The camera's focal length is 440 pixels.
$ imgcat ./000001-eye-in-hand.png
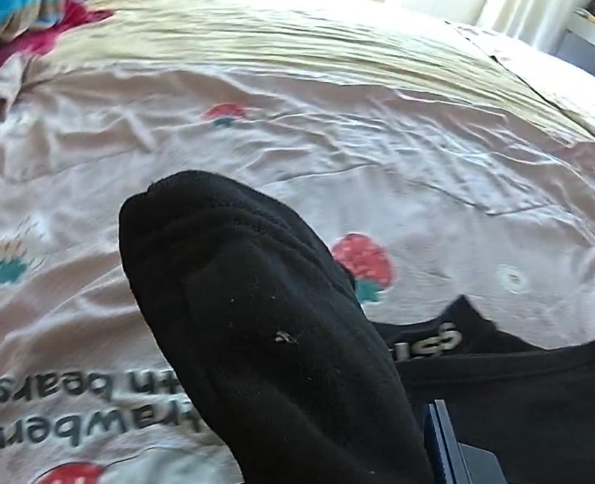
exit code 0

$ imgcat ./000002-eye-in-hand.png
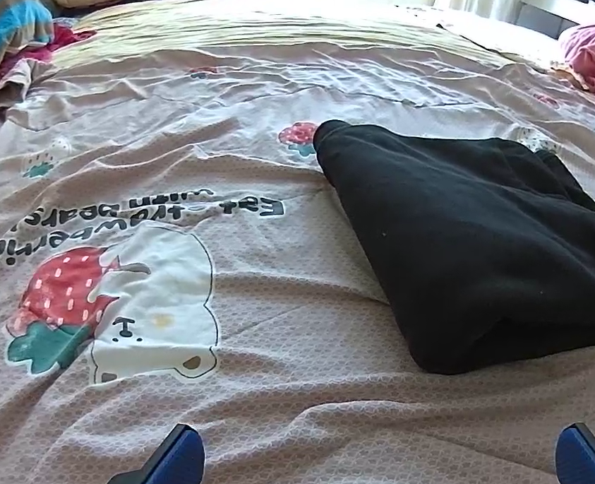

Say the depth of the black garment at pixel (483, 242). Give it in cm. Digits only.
21.4
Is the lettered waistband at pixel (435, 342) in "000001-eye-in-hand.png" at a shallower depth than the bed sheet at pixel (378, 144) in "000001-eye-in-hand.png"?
Yes
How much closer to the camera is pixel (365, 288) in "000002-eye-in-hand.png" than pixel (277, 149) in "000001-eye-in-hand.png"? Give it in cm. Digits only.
17.7
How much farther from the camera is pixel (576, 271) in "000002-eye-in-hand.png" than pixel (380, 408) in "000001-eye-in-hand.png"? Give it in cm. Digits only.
11.9
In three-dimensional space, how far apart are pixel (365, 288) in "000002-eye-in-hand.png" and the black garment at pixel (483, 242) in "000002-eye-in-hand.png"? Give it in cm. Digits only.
8.4
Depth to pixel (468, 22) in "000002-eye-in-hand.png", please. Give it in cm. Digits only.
139.5
